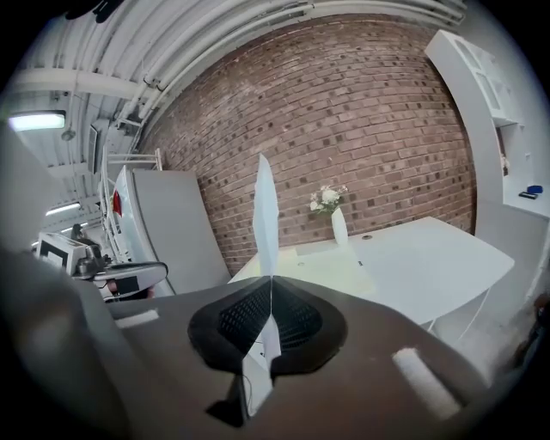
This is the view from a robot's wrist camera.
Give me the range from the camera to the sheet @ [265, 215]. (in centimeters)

12.2 cm

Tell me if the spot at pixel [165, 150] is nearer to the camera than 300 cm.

yep

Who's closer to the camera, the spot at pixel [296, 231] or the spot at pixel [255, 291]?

the spot at pixel [255, 291]

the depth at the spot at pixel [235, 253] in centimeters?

108.0 cm

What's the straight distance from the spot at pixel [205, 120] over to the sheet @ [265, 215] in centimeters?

125.8 cm

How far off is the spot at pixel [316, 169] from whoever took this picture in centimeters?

73.3 cm

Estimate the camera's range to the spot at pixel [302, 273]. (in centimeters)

54.6 cm

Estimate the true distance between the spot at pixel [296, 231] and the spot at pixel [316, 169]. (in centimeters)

41.7 cm

